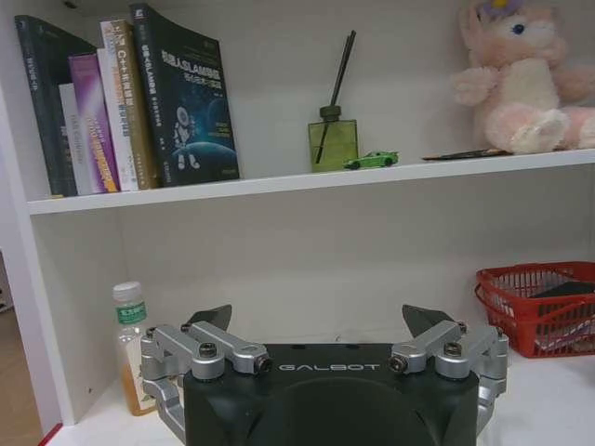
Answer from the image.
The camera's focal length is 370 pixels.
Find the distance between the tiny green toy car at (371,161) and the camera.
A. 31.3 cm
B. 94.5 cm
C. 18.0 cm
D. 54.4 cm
D

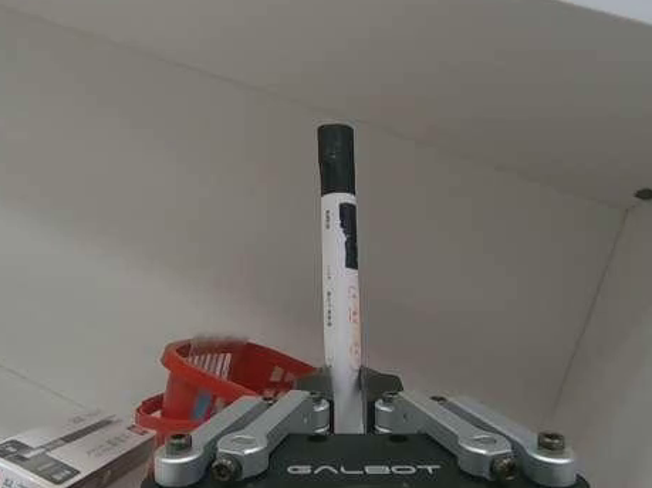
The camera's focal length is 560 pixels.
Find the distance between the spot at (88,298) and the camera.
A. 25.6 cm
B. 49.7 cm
B

